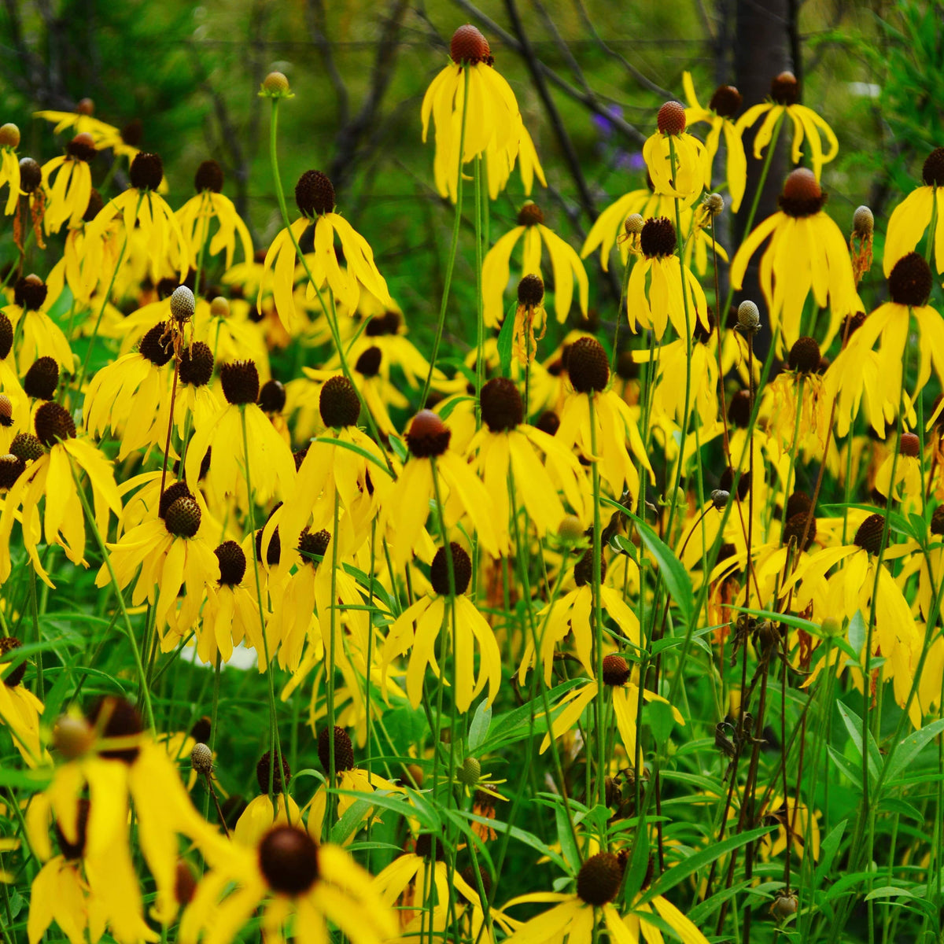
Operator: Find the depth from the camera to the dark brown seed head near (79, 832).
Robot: around 0.554 m
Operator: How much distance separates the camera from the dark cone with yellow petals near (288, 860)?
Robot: around 0.456 m
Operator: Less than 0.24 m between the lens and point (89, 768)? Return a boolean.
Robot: false
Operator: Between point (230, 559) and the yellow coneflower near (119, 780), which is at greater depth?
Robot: point (230, 559)
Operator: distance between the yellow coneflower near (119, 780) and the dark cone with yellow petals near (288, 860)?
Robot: around 0.049 m
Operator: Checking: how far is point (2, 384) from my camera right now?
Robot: around 0.820 m
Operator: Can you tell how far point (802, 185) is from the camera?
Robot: around 0.665 m
